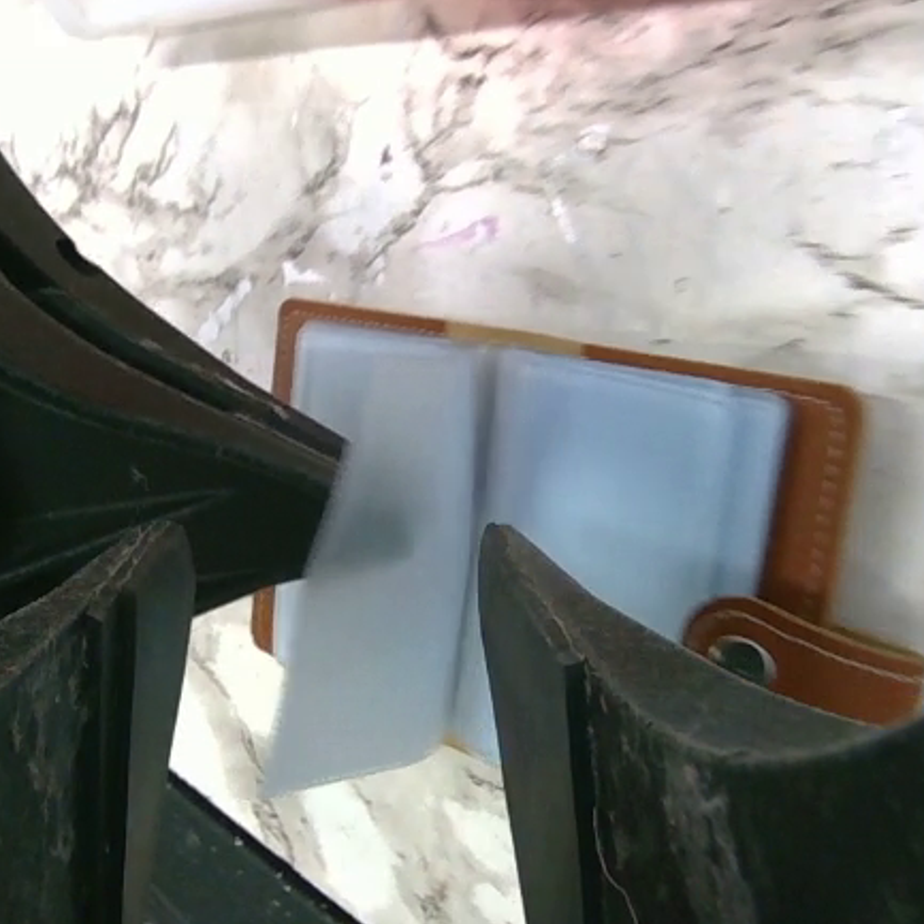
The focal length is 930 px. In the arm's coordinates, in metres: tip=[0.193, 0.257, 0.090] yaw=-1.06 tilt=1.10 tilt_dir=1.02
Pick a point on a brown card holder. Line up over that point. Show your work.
Brown card holder: pixel (846, 673)
Going straight down, the gripper lands at: (557, 519)
Gap right in the picture ≈ 0.061 m
Gap up in the picture ≈ -0.020 m
Picture right, in the arm's axes = (cos(yaw), sin(yaw)) = (cos(-1.06), sin(-1.06)) = (0.489, -0.872)
Picture up, in the arm's axes = (-sin(yaw), cos(yaw)) = (0.872, 0.489)
Move = gap right * picture right + gap up * picture up = 0.061 * (0.489, -0.872) + (-0.020) * (0.872, 0.489) = (0.012, -0.063) m
New position = tip + move = (0.193, 0.257) + (0.012, -0.063) = (0.205, 0.194) m
Length of the move = sqrt(0.012^2 + (-0.063)^2) = 0.064 m
Lined up before the move (within 0.02 m)? 0.064 >= 0.02, so no
